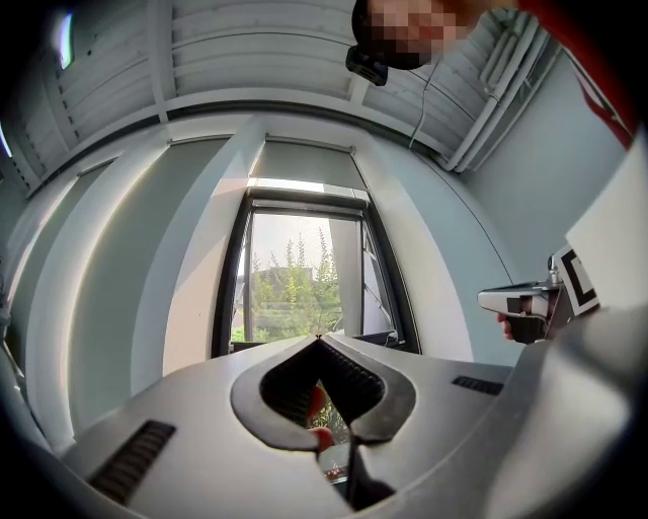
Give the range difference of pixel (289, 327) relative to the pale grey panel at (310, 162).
around -14.5 centimeters
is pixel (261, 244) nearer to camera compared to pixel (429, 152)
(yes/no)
yes
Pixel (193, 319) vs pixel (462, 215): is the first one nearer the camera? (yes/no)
yes
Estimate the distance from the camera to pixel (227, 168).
around 43.7 centimeters
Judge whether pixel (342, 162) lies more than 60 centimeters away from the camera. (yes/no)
yes
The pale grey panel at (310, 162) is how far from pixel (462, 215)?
around 105.9 centimeters
